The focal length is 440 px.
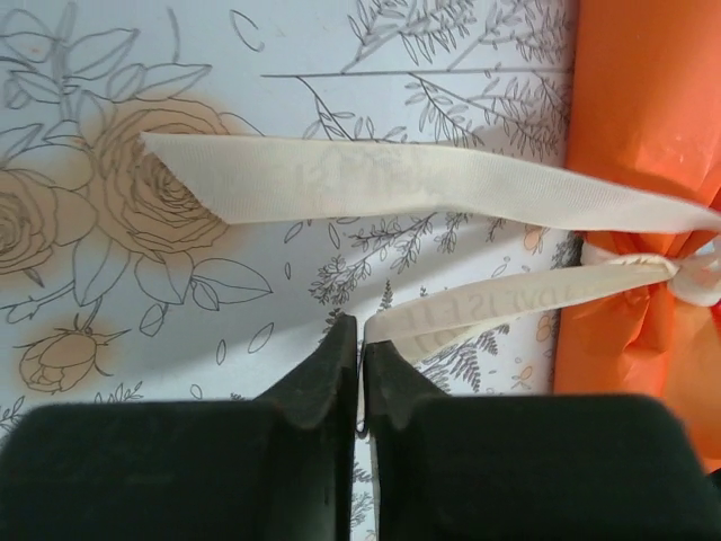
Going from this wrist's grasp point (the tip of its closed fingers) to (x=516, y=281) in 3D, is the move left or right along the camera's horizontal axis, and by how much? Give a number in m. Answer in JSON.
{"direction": "right", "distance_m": 0.059}

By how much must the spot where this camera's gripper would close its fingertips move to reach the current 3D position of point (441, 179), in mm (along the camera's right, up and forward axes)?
(29, 52, 10)

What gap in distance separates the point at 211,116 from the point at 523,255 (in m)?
0.147

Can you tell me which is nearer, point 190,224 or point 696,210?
point 190,224

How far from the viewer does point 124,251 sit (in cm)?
11.7

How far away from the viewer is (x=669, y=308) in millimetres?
197

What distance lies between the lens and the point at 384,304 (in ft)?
0.557

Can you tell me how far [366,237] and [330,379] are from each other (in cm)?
7.3

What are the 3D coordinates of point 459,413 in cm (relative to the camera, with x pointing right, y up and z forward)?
(0.8, -1.1, 3.3)

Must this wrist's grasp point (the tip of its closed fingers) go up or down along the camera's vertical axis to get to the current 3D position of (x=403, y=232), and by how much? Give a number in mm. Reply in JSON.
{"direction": "up", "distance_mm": 33}

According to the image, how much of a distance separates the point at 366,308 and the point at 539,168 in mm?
82

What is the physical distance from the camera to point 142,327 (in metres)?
0.126

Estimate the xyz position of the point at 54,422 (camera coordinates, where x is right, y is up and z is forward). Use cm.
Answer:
(-2.3, -1.2, 3.3)

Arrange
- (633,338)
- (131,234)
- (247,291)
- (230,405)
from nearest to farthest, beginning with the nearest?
(230,405) < (131,234) < (247,291) < (633,338)

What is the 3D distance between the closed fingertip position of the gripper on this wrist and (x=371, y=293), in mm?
19

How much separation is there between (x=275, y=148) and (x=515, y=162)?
89mm

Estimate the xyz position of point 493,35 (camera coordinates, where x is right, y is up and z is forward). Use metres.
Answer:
(0.048, 0.082, 0.152)

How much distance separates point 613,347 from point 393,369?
0.158m

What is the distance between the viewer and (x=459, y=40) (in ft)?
0.480

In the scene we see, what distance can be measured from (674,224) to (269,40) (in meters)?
0.170

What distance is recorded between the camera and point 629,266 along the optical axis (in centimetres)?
18.4

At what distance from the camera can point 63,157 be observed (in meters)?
0.103

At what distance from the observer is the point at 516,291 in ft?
0.532

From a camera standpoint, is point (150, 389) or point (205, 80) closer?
point (205, 80)

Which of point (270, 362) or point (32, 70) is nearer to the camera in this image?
point (32, 70)

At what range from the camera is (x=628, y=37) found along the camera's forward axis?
152mm

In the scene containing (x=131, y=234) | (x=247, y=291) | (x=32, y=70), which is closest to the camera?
(x=32, y=70)
